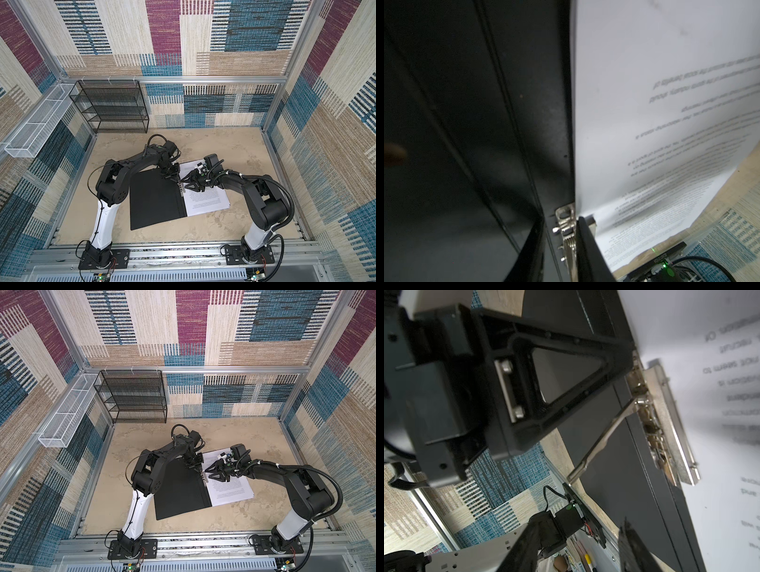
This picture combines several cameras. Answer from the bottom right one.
How far forward, along the gripper's axis, is the metal clip located at 674,426 from the tips of the jaws? Roughly is fine. ~41 millimeters
hand lined up w/ the metal clip located at 674,426 to within 30 millimeters? (Y/N) N
